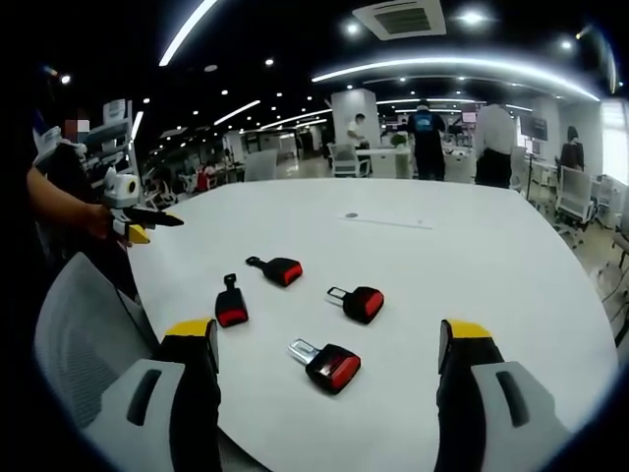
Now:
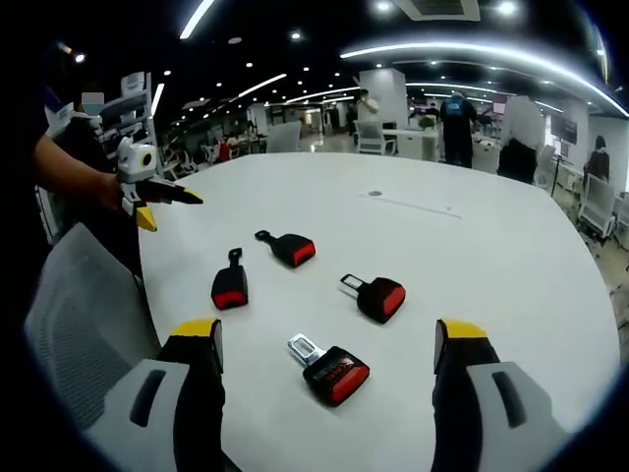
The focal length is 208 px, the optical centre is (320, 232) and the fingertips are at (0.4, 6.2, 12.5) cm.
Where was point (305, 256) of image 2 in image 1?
[294, 275]
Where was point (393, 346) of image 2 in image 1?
[378, 341]
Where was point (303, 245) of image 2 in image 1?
[291, 266]
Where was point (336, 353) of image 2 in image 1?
[331, 349]
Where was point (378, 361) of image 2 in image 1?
[367, 353]
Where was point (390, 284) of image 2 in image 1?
[370, 291]
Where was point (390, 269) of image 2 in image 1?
[369, 280]
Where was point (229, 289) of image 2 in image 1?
[230, 309]
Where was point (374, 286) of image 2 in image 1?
[356, 294]
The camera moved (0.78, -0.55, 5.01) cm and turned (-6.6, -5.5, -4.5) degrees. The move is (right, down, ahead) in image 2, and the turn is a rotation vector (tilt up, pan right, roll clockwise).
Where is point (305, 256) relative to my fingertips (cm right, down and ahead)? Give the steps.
Match in image 1: (294, 275)
Lens distortion: small
Corrected for the turn = (294, 275) rotated by (6.6, 5.5, 4.5) degrees = (312, 249)
Parallax in x = 312 - 305 = 7 px, too small to triangulate
Depth ≈ 35.1 cm
Right of the camera ≈ -2.7 cm
Down from the camera ≈ 4.1 cm
From the fingertips = (right, down, depth) - fingertips = (-2.7, 4.1, 35.1) - (0.4, 6.2, 12.5) = (-3.1, -2.1, 22.6) cm
Between the fingers? no
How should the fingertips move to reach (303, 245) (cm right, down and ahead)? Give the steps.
Match in image 1: (291, 266)
Lens distortion: small
Corrected for the turn = (291, 266) rotated by (6.6, 5.5, 4.5) degrees = (310, 240)
Parallax in x = 310 - 303 = 7 px, too small to triangulate
Depth ≈ 34.9 cm
Right of the camera = (x - centre x) · depth / focal length = (303 - 320) · 34.9 / 208 = -2.9 cm
Down from the camera = (y - centre y) · depth / focal length = (245 - 232) · 34.9 / 208 = 2.2 cm
From the fingertips = (right, down, depth) - fingertips = (-2.9, 2.2, 34.9) - (0.4, 6.2, 12.5) = (-3.3, -4.0, 22.4) cm
Between the fingers? no
